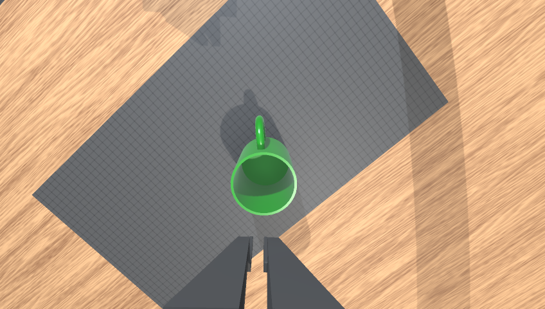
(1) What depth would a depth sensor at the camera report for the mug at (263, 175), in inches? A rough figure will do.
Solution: 17 inches
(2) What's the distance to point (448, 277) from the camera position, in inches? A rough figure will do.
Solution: 18 inches
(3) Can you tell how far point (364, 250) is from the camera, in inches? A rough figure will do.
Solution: 18 inches
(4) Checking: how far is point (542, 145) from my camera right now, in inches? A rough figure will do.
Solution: 16 inches
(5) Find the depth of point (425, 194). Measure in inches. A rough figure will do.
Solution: 17 inches
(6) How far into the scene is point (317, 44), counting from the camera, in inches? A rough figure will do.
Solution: 15 inches
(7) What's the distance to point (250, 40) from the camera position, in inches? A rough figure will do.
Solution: 15 inches
